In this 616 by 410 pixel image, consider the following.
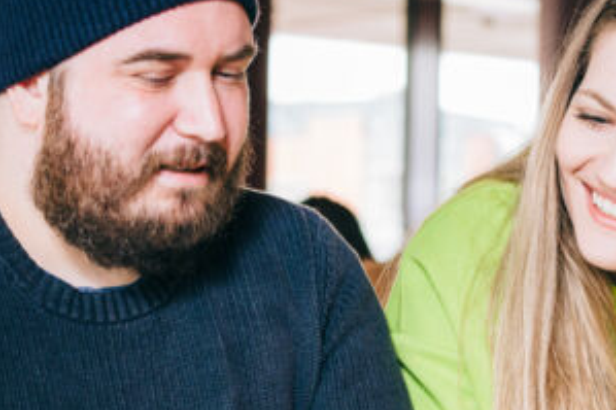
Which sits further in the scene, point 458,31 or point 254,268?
point 458,31

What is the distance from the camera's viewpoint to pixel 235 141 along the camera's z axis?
5.13ft

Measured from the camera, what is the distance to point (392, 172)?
8.39 meters

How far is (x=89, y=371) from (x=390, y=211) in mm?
6991

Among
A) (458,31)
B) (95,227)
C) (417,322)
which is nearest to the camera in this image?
(95,227)

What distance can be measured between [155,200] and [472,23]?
737 centimetres

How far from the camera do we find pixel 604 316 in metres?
1.86

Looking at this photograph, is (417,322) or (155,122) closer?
(155,122)

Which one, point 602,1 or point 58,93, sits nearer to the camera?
point 58,93

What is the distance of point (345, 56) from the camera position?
8.68 meters

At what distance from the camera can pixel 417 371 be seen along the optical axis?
182 centimetres

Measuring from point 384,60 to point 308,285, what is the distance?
22.8 feet

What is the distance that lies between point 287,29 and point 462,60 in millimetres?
1014

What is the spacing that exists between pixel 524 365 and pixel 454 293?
13 centimetres

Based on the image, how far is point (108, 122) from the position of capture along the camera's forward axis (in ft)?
4.90

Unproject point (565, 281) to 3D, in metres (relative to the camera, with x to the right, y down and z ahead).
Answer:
(0.31, 0.09, 1.86)

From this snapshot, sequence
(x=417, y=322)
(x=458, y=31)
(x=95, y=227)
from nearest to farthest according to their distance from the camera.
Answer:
(x=95, y=227)
(x=417, y=322)
(x=458, y=31)

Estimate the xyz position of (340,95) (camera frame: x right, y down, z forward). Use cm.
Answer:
(18, -58, 837)

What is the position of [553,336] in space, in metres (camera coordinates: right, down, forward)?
(0.29, 0.15, 1.82)

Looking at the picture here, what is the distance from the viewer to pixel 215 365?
1.58 meters

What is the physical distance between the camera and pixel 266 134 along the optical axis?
7.77 m

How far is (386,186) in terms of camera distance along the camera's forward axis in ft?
27.6

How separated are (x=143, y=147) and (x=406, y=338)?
476 mm
